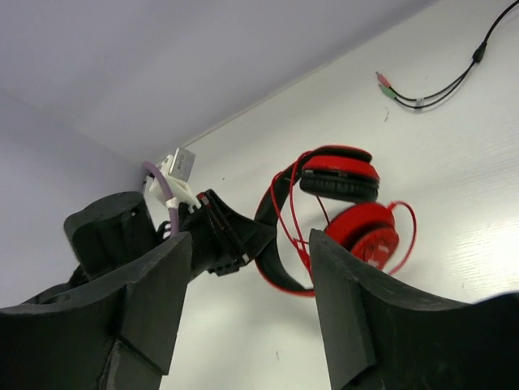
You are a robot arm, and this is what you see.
Q: Estimate the left/right move needed to align the gripper with the red headphones.
A: right by 77 millimetres
Q: Tell me how much farther the gripper must advance to line up with the red headphones.
A: 142 millimetres
